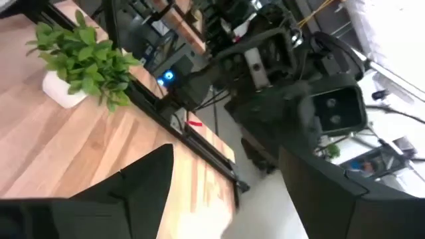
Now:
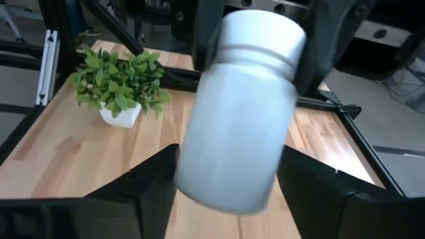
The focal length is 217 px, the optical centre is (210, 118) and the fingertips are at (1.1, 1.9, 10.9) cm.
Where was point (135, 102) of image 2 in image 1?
[99, 92]
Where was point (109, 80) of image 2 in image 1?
[93, 62]
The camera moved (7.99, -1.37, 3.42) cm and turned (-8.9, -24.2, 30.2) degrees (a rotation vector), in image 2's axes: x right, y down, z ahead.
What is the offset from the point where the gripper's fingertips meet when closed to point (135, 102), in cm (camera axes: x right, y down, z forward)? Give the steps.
In image 1: (99, 92)
Lens distortion: small
Without the rotation = (99, 92) rotated by (8.9, 24.2, -30.2) degrees = (188, 95)
Parallax in x = 188 - 135 = 53 px
Pixels from centre = 188 - 210 = -22 px
Depth = (focal length * move right - pixels from centre * move ahead) / parallax = (217 * 7.99 - (-22) * 3.42) / 53 = (1733.83 - (-75.24)) / 53 = 1809.07 / 53 = 34.1 cm
Right of the camera = (x - centre x) * depth / focal length = (135 - 210) * 34.1 / 217 = -11.8 cm
Down from the camera = (y - centre y) * depth / focal length = (102 - 118) * 34.1 / 217 = -2.5 cm
From the fingertips = (right, down, depth) - fingertips = (-11.8, -2.5, 34.1) - (1.1, 1.9, 10.9) = (-12.9, -4.4, 23.2) cm
If I closed now, would that point be between the fingertips? no
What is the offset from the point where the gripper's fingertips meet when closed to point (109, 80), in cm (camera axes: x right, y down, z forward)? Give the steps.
In image 1: (93, 62)
Lens distortion: small
Without the rotation = (93, 62) rotated by (8.9, 24.2, -30.2) degrees = (171, 74)
Parallax in x = 171 - 109 = 62 px
Pixels from centre = 171 - 210 = -39 px
Depth = (focal length * move right - pixels from centre * move ahead) / parallax = (217 * 7.99 - (-39) * 3.42) / 62 = (1733.83 - (-133.38)) / 62 = 1867.21 / 62 = 30.1 cm
Right of the camera = (x - centre x) * depth / focal length = (109 - 210) * 30.1 / 217 = -14.0 cm
Down from the camera = (y - centre y) * depth / focal length = (80 - 118) * 30.1 / 217 = -5.3 cm
From the fingertips = (right, down, depth) - fingertips = (-14.0, -5.3, 30.1) - (1.1, 1.9, 10.9) = (-15.1, -7.2, 19.2) cm
If I closed now, would that point be between the fingertips? no
